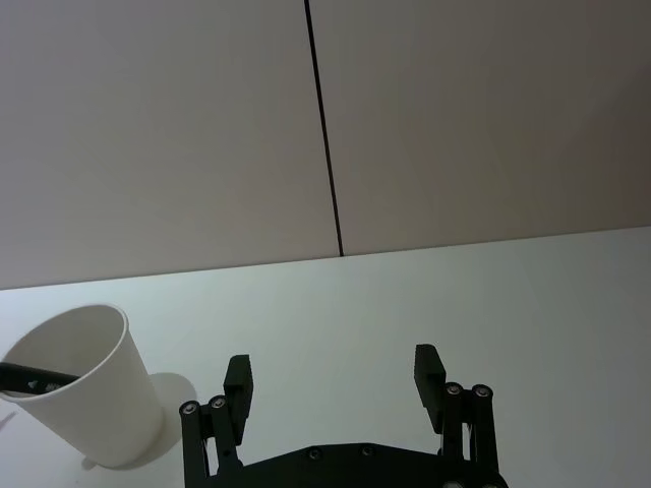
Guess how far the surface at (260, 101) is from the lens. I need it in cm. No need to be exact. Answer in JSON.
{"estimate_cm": 43}
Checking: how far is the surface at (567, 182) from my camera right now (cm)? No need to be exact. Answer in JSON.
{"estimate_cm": 49}
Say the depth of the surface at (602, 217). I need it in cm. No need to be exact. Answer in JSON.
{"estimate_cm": 52}
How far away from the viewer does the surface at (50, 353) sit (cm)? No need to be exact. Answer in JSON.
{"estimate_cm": 32}
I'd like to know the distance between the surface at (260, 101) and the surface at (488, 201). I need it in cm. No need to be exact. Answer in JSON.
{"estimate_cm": 30}
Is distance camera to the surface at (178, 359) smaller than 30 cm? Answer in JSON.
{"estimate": false}
